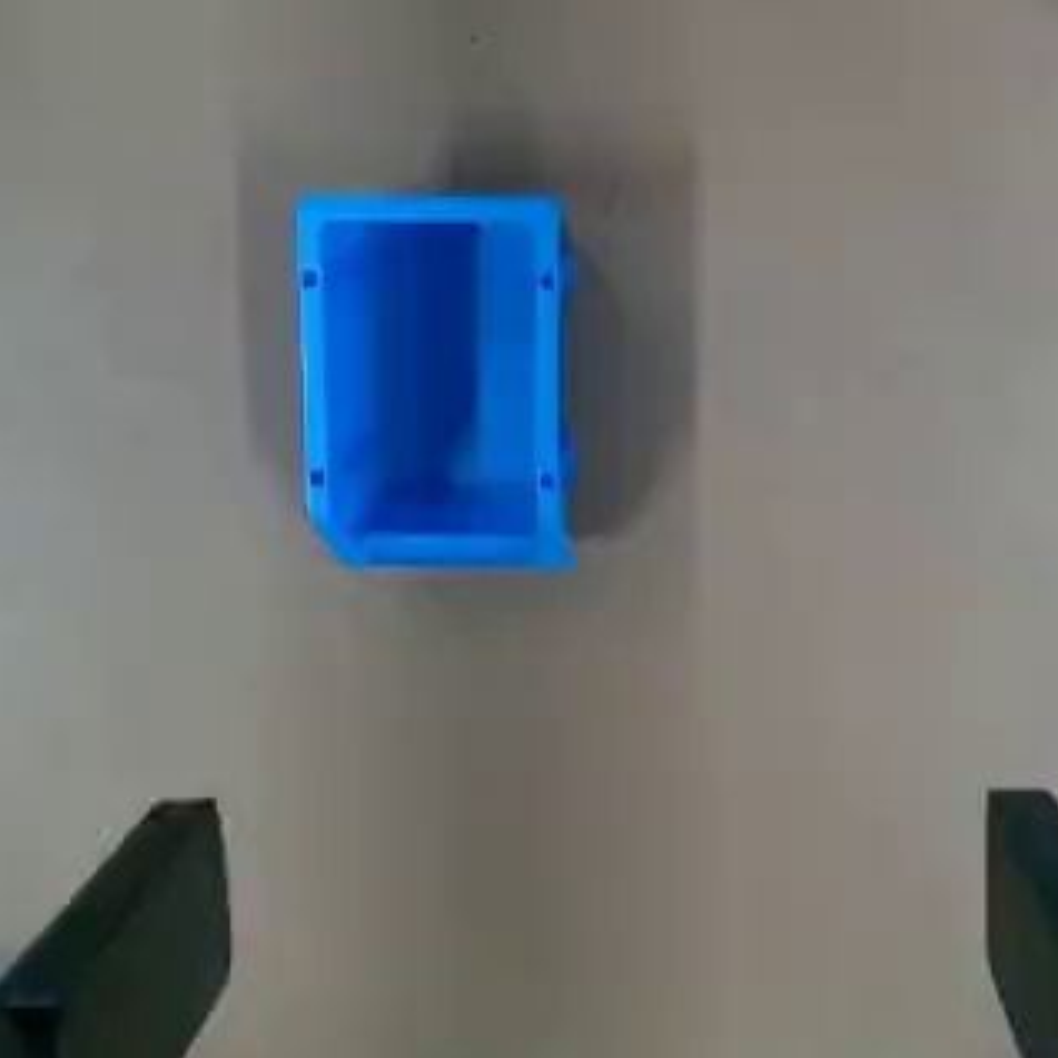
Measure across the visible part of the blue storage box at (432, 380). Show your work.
Actual span ≈ 11.3 cm
Opposite edges: (303, 382), (563, 379)
Span in the image = √((563 - 303)² + (382 - 379)²) = 260 px
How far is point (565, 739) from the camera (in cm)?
66.7
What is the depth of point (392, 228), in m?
0.600
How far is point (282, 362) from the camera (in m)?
0.641
